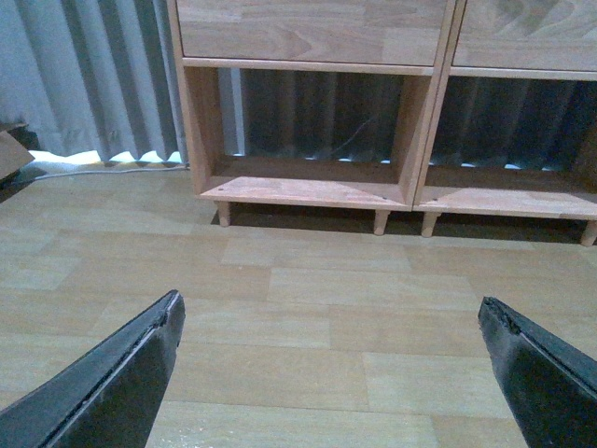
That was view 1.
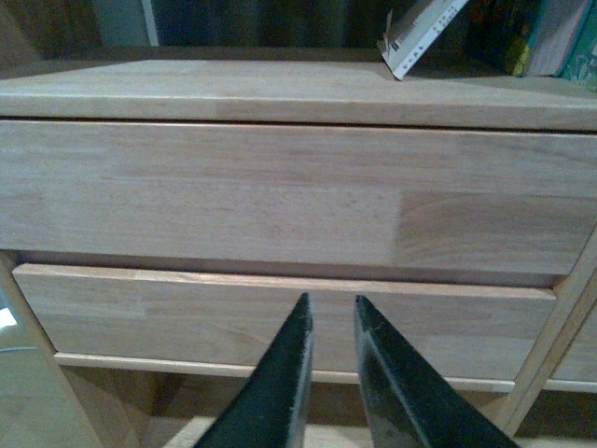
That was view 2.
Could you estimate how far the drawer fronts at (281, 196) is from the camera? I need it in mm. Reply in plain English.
I'd estimate 319 mm.
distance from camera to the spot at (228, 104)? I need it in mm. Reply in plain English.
I'd estimate 281 mm.
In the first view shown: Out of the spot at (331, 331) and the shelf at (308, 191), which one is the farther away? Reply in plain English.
That's the shelf at (308, 191).
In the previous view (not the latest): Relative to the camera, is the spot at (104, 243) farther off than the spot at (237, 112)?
No.
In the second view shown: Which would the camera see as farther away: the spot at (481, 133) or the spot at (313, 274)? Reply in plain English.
The spot at (313, 274), by depth.
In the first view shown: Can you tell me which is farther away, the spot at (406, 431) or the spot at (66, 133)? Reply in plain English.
The farther one is the spot at (66, 133).
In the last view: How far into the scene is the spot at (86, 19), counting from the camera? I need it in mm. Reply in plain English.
Close to 507 mm.
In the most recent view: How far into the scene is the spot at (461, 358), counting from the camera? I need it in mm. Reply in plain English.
I'd estimate 418 mm.
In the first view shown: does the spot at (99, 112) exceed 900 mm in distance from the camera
Yes.
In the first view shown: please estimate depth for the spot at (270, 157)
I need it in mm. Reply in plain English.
1266 mm or so.
